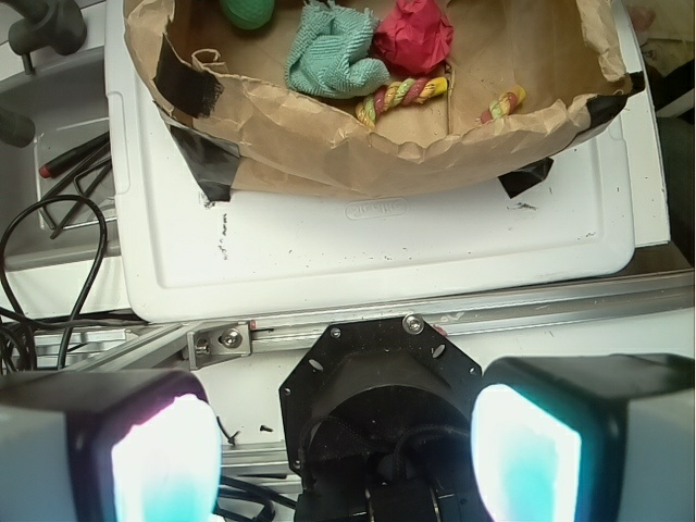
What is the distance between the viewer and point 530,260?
11.25 inches

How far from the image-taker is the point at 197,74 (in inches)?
6.37

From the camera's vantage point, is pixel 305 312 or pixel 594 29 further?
pixel 305 312

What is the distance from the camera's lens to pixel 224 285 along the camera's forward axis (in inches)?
11.71

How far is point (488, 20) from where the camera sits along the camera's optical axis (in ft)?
0.908

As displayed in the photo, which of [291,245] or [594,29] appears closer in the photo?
[594,29]

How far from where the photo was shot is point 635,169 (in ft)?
0.916

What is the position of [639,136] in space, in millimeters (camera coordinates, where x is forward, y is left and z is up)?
(279, -262, 110)

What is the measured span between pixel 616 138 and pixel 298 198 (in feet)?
0.886

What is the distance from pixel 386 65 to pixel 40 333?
403mm

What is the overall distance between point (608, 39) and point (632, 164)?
162 millimetres

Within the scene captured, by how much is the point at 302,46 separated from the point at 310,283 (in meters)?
0.179

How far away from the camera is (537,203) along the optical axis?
286 mm

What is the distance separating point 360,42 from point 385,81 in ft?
0.111

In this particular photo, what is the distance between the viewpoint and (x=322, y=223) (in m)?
0.294

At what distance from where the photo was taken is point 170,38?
0.165 meters

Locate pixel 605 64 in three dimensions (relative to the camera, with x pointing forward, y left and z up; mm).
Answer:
(168, -141, 104)

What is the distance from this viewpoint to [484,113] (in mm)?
276

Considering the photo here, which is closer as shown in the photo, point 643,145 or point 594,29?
point 594,29

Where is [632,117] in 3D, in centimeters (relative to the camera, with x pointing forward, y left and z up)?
(27.9, -25.6, 12.6)

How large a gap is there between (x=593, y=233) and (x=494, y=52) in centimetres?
16.9
